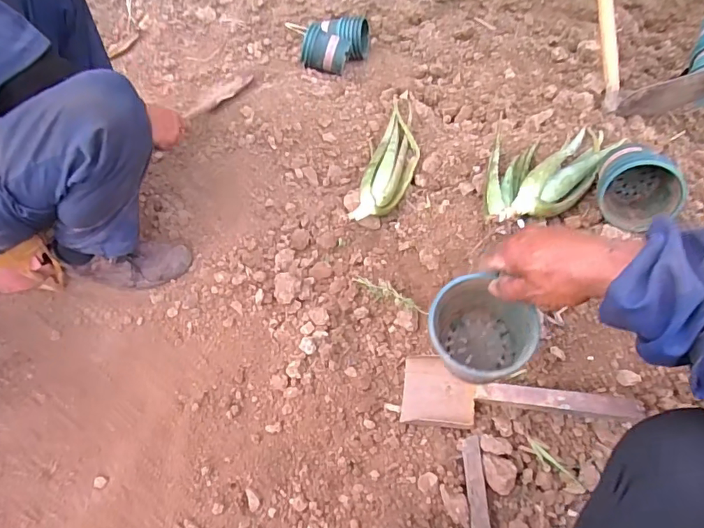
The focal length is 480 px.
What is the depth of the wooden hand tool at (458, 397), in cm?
61.0
